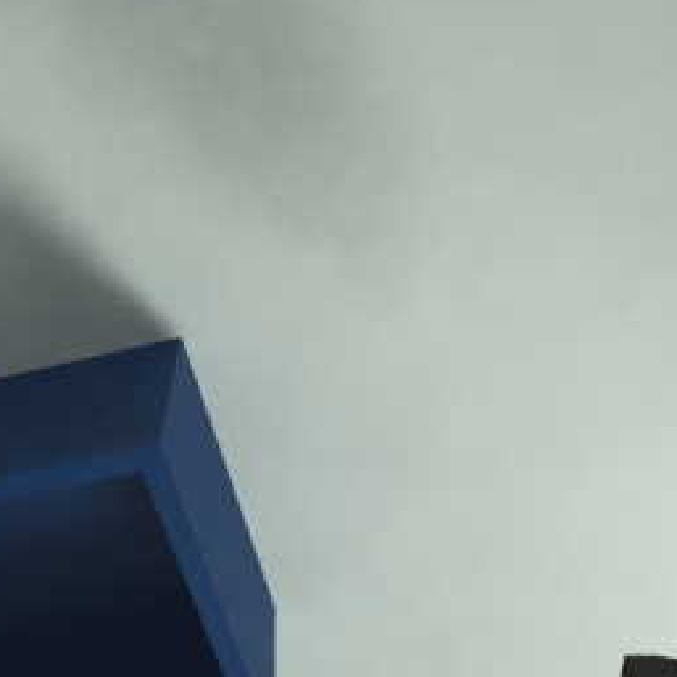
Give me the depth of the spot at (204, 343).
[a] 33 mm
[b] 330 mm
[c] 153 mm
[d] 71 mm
c
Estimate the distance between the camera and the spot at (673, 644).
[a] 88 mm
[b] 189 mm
b
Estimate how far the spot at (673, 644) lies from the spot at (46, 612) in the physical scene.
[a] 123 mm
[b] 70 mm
a
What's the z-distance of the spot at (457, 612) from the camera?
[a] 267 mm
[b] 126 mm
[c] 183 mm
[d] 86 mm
c
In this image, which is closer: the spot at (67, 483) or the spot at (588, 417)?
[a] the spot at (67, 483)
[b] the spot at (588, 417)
a
